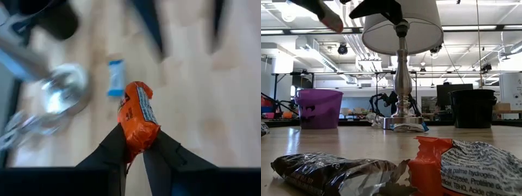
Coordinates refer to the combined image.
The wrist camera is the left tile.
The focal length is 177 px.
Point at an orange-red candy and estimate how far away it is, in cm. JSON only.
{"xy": [138, 118], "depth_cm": 8.4}
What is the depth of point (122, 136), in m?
0.08
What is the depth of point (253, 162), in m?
0.27
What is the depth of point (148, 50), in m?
0.40
